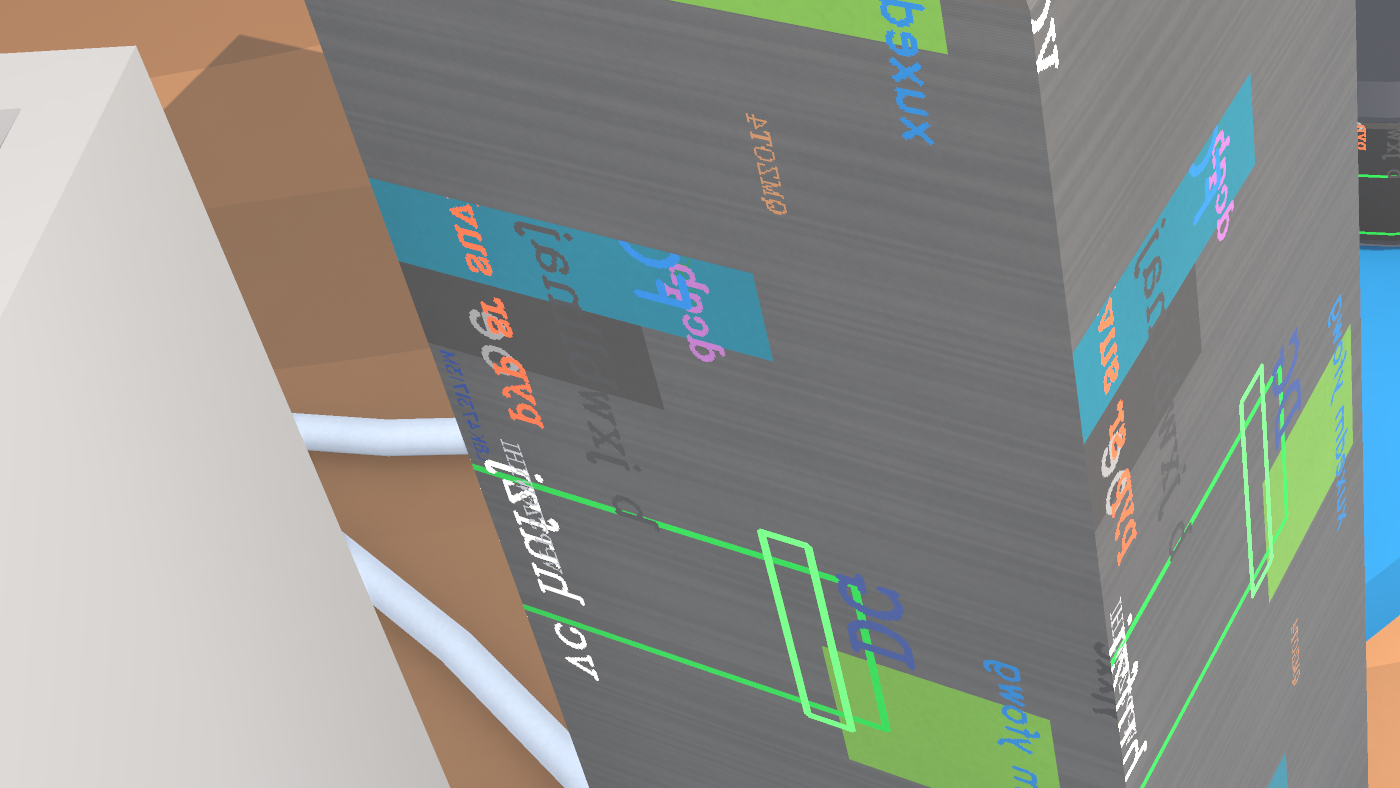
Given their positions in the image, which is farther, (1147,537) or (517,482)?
(517,482)

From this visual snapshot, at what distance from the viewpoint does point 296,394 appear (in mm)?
476

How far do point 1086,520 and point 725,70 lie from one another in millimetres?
54

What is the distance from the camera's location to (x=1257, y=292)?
0.26 meters

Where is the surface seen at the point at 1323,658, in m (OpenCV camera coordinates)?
(0.077, 0.033, 0.317)

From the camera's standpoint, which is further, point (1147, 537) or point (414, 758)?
point (414, 758)

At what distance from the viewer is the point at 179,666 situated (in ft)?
0.87

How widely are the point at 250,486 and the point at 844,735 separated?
0.07 metres

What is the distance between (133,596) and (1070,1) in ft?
0.37

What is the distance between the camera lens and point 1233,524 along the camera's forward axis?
27.1cm

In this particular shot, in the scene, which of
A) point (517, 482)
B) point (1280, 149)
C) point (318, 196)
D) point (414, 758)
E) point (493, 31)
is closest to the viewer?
point (493, 31)

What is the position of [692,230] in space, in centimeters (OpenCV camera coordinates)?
(-0.1, -1.5, 23.4)

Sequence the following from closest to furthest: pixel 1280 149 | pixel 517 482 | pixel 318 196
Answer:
pixel 1280 149 → pixel 517 482 → pixel 318 196

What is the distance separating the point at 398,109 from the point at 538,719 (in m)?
0.17

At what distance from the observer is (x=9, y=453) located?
0.23 m

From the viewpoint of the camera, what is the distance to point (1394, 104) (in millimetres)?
406

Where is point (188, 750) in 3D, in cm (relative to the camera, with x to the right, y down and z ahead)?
(-5.3, 3.7, 26.8)

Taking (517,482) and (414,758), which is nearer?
(517,482)

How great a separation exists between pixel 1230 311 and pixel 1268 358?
0.055 ft

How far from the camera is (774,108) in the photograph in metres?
0.22

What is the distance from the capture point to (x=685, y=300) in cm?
24.2

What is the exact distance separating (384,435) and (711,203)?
0.766 ft

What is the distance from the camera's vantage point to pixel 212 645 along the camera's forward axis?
0.27 m
